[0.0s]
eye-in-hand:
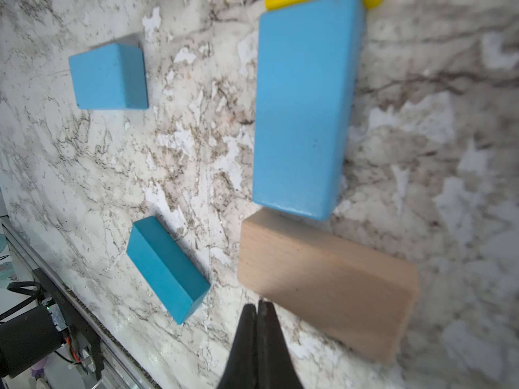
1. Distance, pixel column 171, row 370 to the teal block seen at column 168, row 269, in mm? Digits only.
119
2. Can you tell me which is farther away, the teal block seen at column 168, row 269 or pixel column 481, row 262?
teal block seen at column 168, row 269
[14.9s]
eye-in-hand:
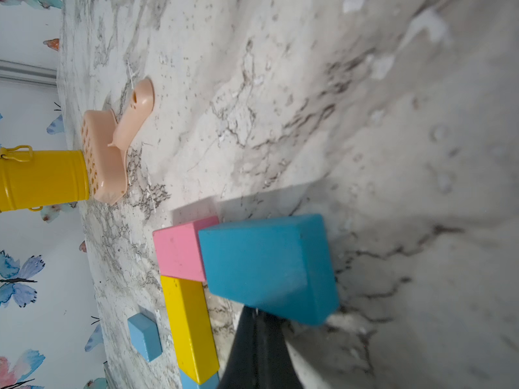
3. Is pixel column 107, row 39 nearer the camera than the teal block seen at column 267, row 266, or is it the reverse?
teal block seen at column 267, row 266
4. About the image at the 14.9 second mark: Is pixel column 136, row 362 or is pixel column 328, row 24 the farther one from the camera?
pixel column 136, row 362
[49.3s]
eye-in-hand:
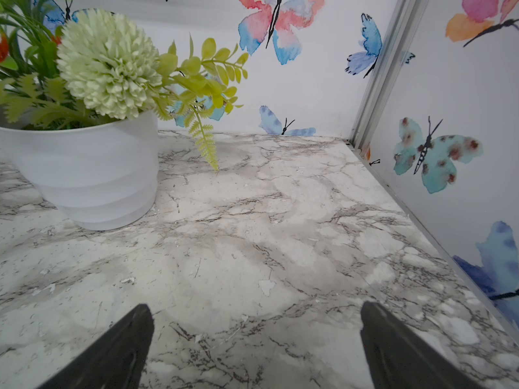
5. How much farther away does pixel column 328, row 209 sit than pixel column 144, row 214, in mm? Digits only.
55
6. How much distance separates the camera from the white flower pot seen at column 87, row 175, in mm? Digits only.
174
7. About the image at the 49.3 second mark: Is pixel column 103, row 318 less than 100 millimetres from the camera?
no
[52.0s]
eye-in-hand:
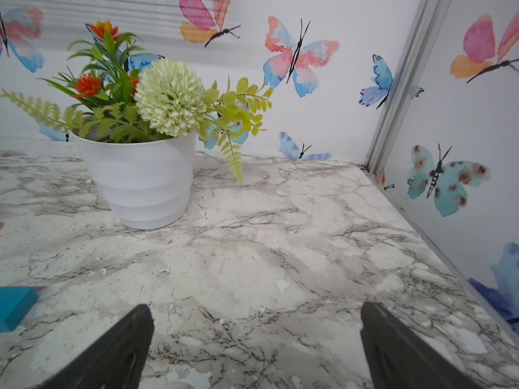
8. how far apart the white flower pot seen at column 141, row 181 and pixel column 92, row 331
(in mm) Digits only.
128
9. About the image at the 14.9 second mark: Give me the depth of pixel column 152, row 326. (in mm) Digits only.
215
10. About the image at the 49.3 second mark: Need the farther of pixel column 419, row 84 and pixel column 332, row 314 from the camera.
pixel column 419, row 84
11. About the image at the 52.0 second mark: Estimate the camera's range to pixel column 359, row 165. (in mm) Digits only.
549
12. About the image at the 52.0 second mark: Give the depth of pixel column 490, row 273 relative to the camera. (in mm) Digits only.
306
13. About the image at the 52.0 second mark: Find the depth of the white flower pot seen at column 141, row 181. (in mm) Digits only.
223
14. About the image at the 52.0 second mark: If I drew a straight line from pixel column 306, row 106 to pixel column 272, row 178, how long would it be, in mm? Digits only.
180
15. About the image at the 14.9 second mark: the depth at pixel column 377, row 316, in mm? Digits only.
67
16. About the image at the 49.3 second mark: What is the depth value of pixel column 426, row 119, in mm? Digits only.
370
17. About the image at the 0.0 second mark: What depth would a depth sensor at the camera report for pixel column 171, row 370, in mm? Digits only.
185
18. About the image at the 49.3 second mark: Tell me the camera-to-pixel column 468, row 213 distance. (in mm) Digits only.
311
